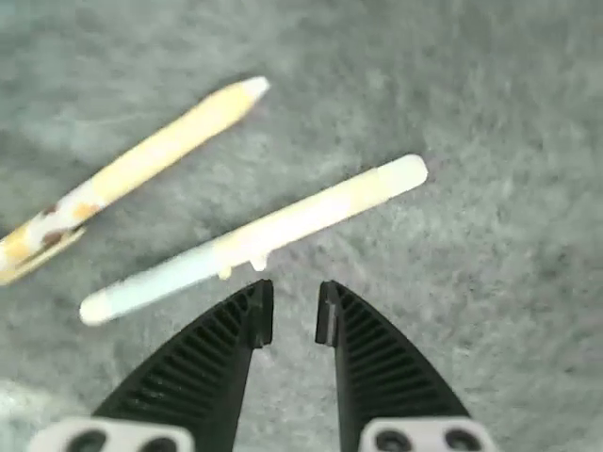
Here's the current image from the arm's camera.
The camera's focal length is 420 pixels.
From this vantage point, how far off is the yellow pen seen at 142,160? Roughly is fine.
Its depth is about 14 cm.

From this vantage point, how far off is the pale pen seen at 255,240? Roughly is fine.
Its depth is about 15 cm.

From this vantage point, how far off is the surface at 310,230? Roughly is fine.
Its depth is about 15 cm.

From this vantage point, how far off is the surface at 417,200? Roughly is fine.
Its depth is about 16 cm.

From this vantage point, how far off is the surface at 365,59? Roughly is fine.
Its depth is about 14 cm.

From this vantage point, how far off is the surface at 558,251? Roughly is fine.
Its depth is about 16 cm.

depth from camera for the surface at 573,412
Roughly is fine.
Roughly 20 cm from the viewpoint.

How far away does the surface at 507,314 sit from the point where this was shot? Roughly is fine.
Close to 18 cm.

